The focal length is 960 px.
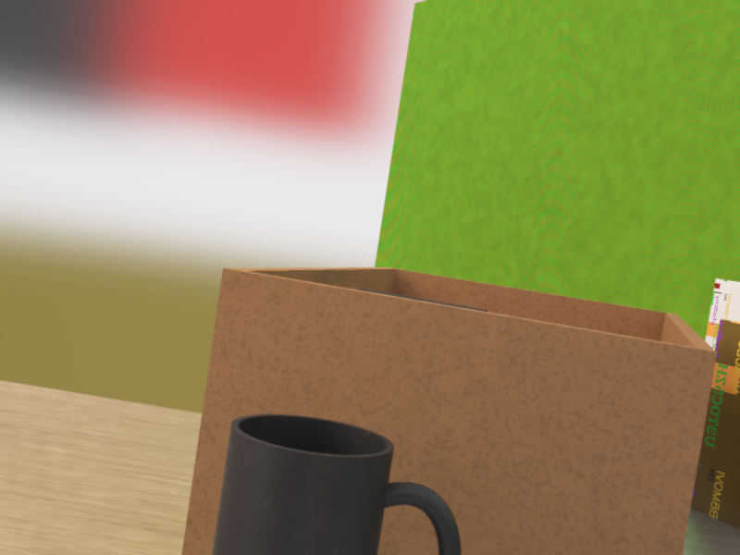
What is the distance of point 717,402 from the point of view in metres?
0.846

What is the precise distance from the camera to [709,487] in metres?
0.844

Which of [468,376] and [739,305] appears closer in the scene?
[468,376]

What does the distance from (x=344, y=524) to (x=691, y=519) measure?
20.77 inches

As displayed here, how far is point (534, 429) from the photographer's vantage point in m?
0.488

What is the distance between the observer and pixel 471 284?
868 mm

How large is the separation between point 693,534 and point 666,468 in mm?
343

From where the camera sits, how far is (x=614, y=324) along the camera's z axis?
2.745 feet

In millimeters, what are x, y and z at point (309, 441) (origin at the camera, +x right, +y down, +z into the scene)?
(-28, 77, 450)

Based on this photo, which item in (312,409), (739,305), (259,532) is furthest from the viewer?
(739,305)

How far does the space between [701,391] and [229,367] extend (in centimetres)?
24.6

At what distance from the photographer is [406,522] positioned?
19.90 inches

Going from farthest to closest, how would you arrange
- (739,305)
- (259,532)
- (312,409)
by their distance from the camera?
(739,305), (312,409), (259,532)

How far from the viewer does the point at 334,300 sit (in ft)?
1.687

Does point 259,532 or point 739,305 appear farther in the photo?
point 739,305

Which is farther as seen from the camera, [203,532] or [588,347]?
[203,532]

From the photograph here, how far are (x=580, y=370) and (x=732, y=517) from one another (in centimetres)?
42.4

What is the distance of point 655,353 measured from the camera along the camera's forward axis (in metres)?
0.472

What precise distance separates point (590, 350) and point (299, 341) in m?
0.153

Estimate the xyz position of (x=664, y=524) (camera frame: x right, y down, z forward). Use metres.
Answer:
(0.144, 0.121, 0.472)

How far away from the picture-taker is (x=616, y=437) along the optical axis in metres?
0.478

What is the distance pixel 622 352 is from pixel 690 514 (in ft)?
1.397

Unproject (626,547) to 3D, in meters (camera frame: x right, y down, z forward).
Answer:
(0.127, 0.133, 0.477)
